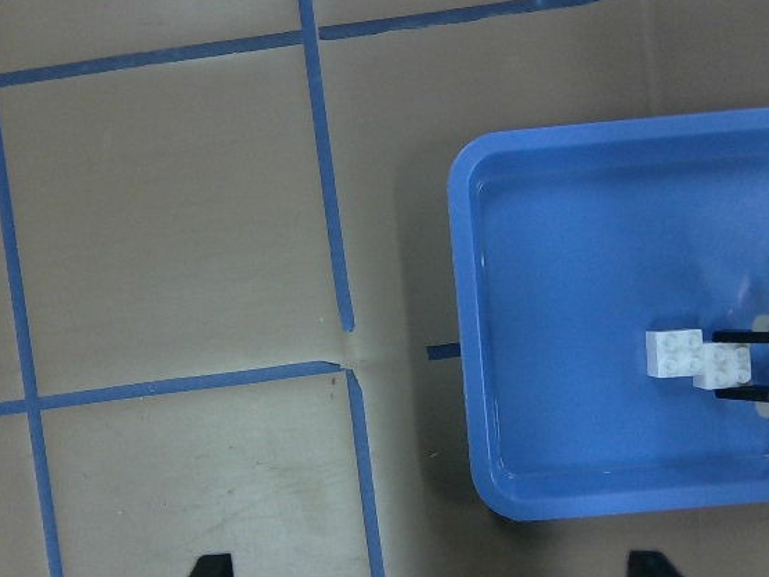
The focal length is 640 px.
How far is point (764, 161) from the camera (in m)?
0.46
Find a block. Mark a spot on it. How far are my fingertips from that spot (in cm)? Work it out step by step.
Where the fingertips would meet: at (433, 558), depth: about 16.0 cm
Block: at (674, 350), depth: about 44.3 cm
Forward = object depth - fingertip depth = 44.3 - 16.0 = 28.3 cm
Right of the fingertips: about 18.8 cm
Down from the fingertips: about -4.1 cm
Total distance = sqrt(forward^2 + right^2 + down^2) = sqrt(28.3^2 + 18.8^2 + (-4.1)^2) = 34.2 cm
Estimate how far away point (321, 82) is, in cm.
46.3
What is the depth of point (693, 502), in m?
0.44
